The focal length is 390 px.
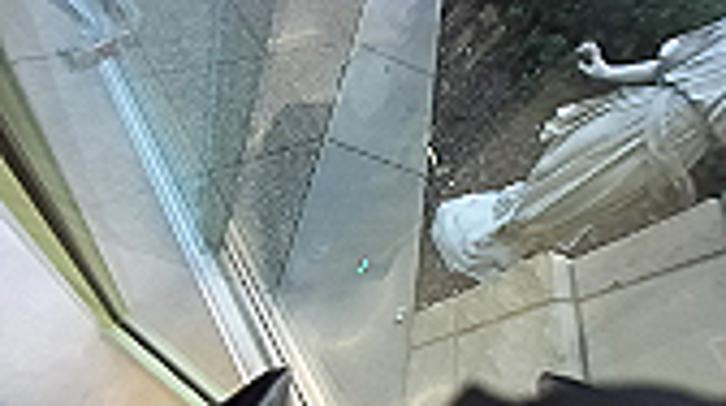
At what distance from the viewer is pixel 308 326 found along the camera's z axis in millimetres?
1250

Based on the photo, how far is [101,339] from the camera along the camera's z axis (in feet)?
3.670

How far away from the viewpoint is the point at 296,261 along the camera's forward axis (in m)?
1.179

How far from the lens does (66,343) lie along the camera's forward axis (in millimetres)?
1115

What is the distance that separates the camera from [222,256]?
1306mm

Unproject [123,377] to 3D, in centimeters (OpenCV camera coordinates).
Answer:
(-67.8, 49.8, 111.0)

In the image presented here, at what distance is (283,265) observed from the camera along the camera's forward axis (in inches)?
46.42

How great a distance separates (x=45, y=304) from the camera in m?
1.127

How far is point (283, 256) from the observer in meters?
1.167

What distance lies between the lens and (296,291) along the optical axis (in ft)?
4.016
